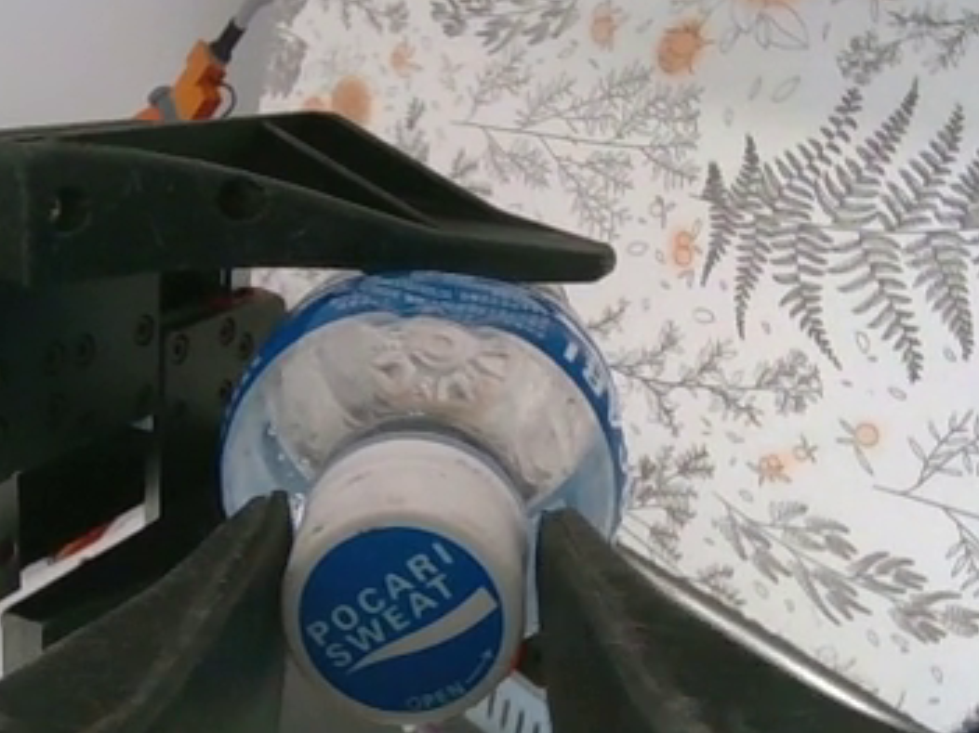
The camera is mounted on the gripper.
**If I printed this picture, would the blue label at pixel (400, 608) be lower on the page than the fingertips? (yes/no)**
yes

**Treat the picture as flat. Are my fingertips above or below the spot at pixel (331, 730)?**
above

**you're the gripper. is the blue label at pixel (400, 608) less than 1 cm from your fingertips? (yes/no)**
no

